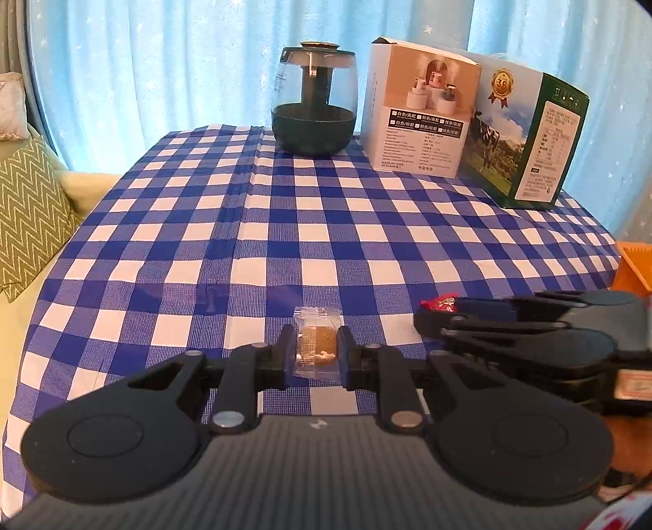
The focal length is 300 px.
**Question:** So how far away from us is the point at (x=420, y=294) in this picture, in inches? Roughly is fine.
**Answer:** 9 inches.

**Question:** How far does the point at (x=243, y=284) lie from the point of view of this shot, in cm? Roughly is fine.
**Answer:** 23 centimetres.

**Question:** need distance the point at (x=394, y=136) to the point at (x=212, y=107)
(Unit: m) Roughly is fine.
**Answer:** 0.54 metres.

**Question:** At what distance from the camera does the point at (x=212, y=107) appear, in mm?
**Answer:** 686 millimetres.

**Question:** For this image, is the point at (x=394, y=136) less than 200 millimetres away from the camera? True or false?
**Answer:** False.

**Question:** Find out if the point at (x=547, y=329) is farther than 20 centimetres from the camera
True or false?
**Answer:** False.

